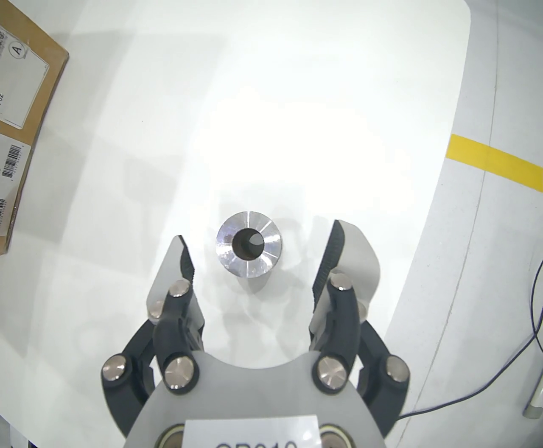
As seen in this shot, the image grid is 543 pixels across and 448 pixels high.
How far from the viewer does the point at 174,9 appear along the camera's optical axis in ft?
0.630

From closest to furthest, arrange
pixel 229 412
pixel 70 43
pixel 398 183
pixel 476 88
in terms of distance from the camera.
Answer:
1. pixel 229 412
2. pixel 398 183
3. pixel 70 43
4. pixel 476 88

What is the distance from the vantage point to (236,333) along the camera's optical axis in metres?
0.158

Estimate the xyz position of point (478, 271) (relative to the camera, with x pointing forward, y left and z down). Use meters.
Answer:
(0.717, -0.778, 0.199)

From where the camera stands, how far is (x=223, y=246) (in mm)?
116

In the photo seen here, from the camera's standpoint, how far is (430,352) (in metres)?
0.702

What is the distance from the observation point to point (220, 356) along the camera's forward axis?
15.9cm

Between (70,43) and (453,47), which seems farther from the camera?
(70,43)

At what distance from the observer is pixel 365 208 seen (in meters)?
0.155

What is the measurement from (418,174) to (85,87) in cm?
32.3

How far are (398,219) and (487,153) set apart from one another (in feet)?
3.339

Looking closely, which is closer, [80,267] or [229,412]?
[229,412]

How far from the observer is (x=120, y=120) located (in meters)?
0.188

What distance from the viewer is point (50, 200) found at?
19.1cm

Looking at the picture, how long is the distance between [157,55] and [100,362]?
292 mm

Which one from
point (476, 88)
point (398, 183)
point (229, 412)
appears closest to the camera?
point (229, 412)

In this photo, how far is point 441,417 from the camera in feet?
2.169

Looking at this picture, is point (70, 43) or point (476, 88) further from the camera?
point (476, 88)

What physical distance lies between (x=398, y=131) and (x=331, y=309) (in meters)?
0.153

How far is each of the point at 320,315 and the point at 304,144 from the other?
0.426 ft

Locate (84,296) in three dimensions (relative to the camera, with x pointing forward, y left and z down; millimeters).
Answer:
(179, 169, 72)

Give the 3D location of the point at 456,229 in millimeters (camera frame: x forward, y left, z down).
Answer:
(742, -704, 45)

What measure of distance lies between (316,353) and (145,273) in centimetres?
16.5
